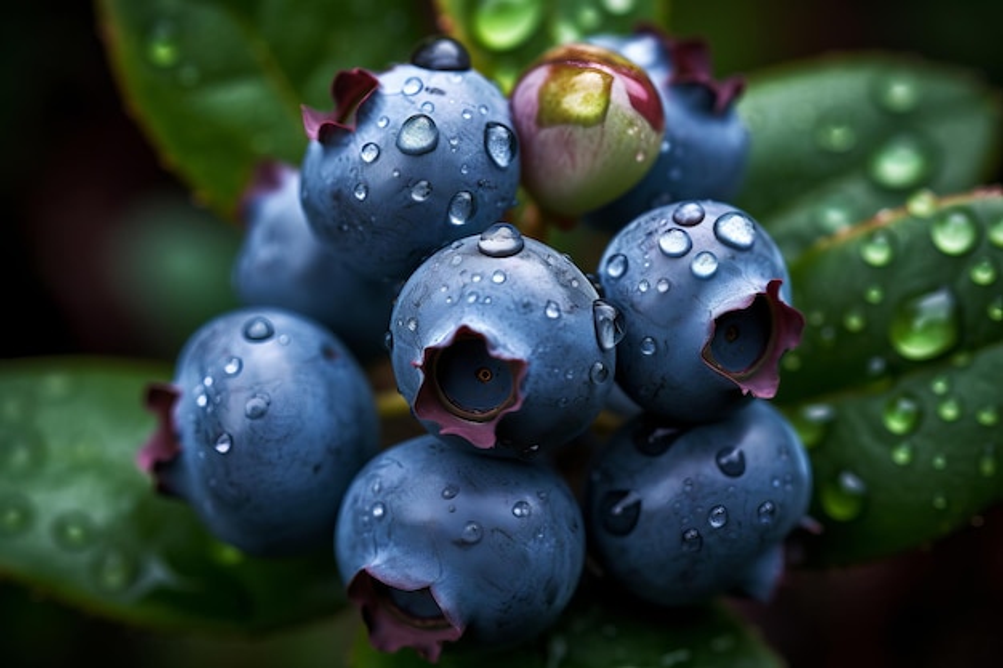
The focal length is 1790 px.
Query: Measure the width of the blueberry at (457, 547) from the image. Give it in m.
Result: 0.014 m
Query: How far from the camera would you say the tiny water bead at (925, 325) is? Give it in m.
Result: 0.115 m
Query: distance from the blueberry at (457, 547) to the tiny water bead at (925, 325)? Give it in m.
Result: 0.037 m
